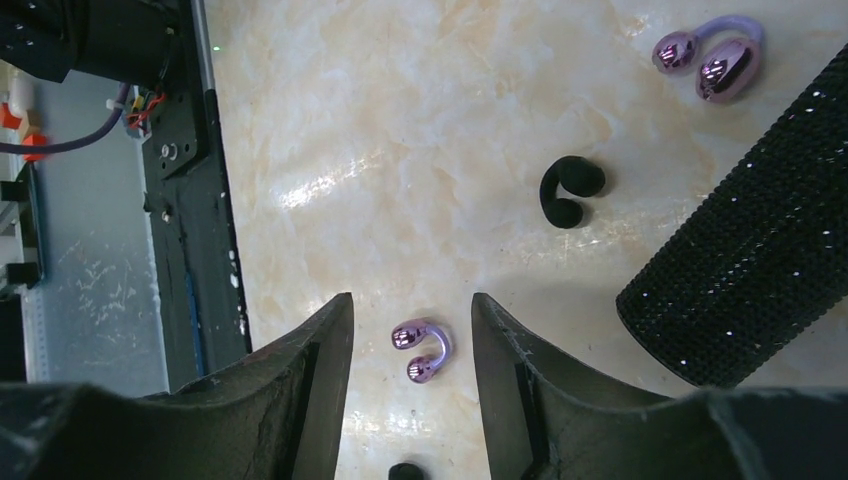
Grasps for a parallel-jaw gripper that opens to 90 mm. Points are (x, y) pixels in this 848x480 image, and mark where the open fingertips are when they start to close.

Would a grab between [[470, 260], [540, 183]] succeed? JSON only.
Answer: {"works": false, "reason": "slips"}

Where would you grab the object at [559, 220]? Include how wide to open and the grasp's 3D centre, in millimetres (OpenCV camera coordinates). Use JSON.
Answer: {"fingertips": [[549, 253], [586, 130]], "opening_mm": 48, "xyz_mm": [55, -19, 165]}

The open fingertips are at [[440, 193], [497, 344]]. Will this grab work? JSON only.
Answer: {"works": false, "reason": "misses"}

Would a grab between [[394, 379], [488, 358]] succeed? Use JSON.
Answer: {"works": false, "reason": "slips"}

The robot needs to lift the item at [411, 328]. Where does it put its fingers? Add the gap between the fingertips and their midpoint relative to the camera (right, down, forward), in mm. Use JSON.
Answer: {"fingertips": [[404, 276], [449, 424]], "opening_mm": 71, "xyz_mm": [1, 50, 204]}

